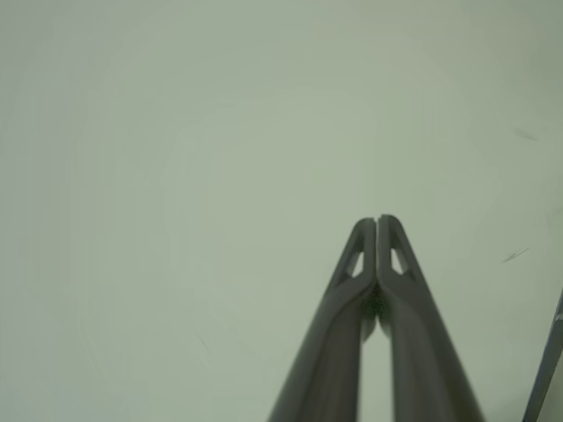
For this image, determine the depth of point (520, 278).
Answer: About 67.0 cm.
Point (272, 125) is how far from the camera?
Answer: About 53.2 cm.
Which of these two is further from the camera: point (233, 369), point (74, 22)?
Answer: Point (233, 369).
which is nearer, point (427, 1) or point (256, 279)
Answer: Point (427, 1).
How far is point (233, 369) away from point (520, 278)?
Answer: About 61.7 cm.
